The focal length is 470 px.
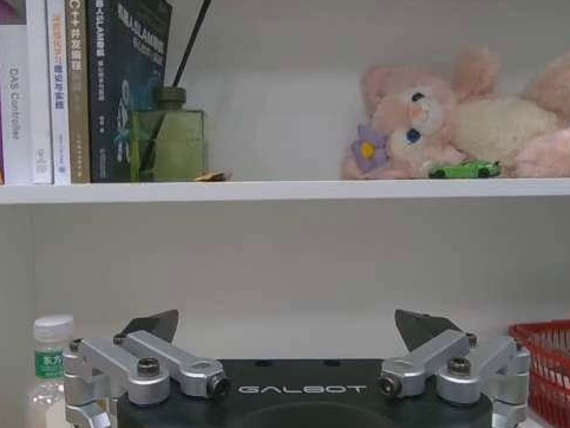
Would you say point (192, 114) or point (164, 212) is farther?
point (164, 212)

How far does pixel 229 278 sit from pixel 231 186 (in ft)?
0.908

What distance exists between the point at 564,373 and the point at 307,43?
572mm

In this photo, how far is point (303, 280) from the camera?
0.715 m

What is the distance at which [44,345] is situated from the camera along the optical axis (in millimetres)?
463

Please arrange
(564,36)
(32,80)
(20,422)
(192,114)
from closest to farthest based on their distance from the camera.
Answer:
(32,80) < (192,114) < (20,422) < (564,36)

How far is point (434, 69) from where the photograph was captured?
720 mm

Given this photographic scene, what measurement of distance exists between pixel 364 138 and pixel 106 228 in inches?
15.52

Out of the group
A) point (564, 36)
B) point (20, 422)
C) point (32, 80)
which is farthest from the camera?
point (564, 36)

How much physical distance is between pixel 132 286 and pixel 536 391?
1.996 feet

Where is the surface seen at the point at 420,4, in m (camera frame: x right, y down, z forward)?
(0.205, -0.318, 0.710)

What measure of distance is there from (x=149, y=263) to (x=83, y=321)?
131 millimetres

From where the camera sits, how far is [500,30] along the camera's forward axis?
0.729m

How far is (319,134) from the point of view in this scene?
704 mm

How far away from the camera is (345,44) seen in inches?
27.55

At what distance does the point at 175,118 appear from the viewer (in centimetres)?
55.1

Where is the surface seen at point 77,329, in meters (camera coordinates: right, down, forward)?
(-0.309, 0.171, 0.676)

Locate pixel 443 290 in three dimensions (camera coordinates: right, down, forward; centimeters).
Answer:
(24.9, 12.0, 74.4)

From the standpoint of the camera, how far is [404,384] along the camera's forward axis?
0.133 metres

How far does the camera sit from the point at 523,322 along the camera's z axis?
76.6cm

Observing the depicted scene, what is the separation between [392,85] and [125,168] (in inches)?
15.36

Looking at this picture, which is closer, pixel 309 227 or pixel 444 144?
pixel 444 144

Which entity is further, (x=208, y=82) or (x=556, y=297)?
(x=556, y=297)
